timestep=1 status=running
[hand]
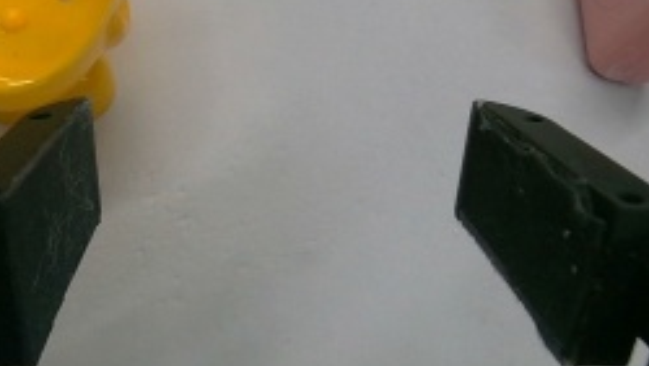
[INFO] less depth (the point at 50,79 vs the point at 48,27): point at 50,79
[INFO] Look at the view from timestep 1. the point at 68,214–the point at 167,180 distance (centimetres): 8.1
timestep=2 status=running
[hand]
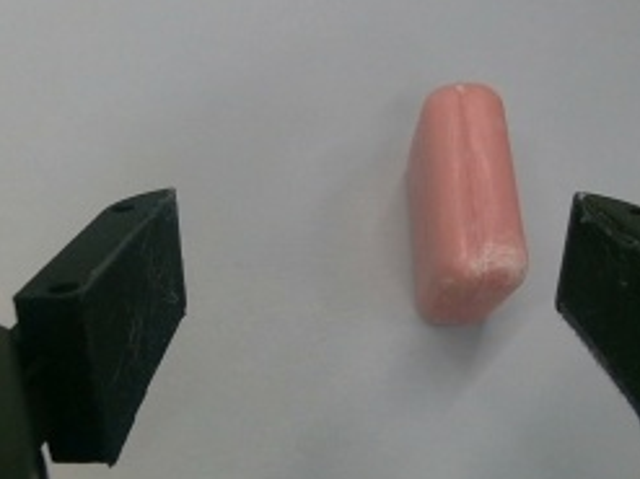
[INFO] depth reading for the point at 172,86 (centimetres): 26.5
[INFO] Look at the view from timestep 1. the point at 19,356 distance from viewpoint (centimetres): 7.4
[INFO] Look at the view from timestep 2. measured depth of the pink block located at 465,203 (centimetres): 17.7
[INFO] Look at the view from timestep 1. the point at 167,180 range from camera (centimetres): 17.2
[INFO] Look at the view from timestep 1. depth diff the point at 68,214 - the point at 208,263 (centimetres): -7.4
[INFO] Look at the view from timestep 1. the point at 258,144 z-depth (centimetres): 18.7
